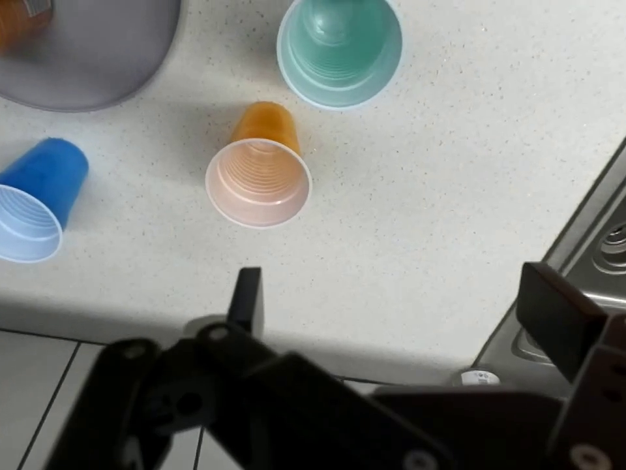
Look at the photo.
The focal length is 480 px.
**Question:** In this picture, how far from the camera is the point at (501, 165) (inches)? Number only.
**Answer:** 20.8

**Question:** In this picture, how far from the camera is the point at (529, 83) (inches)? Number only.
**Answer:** 18.7

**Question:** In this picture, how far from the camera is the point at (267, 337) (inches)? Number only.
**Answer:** 28.0

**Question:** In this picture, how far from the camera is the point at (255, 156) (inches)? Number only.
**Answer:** 18.2

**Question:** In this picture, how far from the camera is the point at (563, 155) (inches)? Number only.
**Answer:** 20.5

